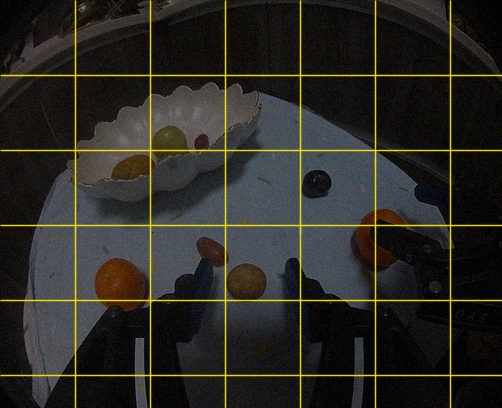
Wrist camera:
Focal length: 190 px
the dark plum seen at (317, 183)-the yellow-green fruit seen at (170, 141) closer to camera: dark plum
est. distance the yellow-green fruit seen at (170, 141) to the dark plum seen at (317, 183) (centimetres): 17.9
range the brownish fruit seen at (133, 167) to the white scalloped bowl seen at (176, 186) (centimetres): 5.7
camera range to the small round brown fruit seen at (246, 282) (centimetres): 12.0
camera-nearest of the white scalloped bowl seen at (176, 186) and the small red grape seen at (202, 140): white scalloped bowl
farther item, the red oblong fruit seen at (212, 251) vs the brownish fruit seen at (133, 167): brownish fruit
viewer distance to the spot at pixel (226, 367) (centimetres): 9.8
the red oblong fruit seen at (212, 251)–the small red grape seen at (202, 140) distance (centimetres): 16.2
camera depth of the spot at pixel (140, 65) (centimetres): 39.6
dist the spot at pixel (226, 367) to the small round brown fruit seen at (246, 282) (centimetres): 6.4
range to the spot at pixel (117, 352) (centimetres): 4.2
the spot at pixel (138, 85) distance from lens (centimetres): 43.5
